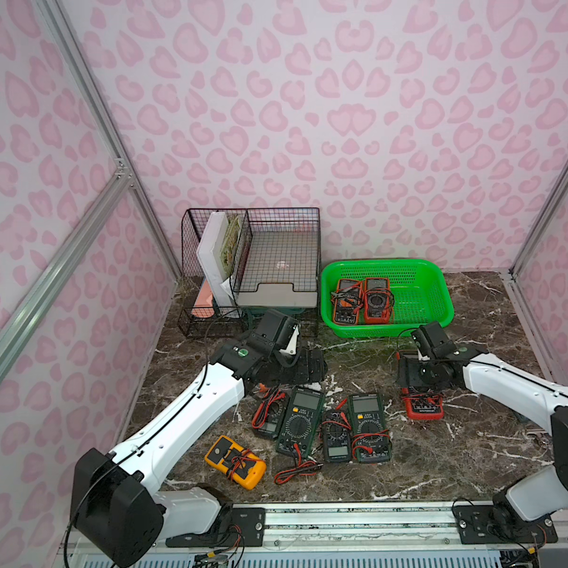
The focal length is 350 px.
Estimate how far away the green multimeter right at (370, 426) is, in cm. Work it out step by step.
Real span ≈ 9.1 cm
Edges: (351, 428), (388, 425)
Apparent span = √((388 − 351)² + (428 − 425)²) = 37 px
Depth = focal length × real span ÷ apparent span = 350 × 9.1 ÷ 37 = 86.1 cm
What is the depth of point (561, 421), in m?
0.449
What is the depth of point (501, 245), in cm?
119.1
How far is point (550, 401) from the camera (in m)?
0.490
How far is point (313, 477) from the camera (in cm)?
81.5
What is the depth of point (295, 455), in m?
0.818
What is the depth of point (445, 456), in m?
0.843
